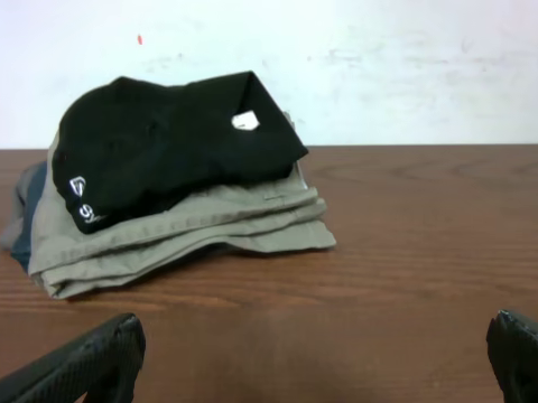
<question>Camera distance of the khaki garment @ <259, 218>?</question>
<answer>The distance from the camera to the khaki garment @ <259, 218> is 0.356m.</answer>
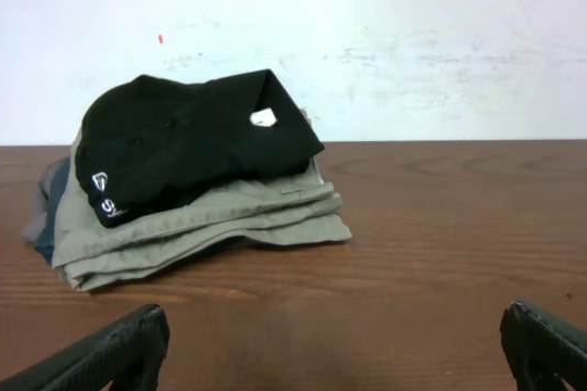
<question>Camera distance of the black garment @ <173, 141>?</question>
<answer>The distance from the camera to the black garment @ <173, 141> is 0.333m.</answer>
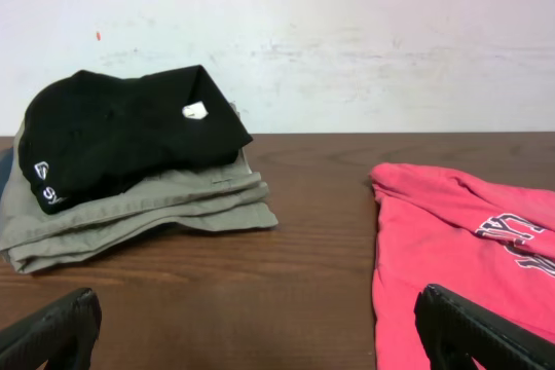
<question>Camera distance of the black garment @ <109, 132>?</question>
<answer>The distance from the camera to the black garment @ <109, 132> is 0.336m.</answer>
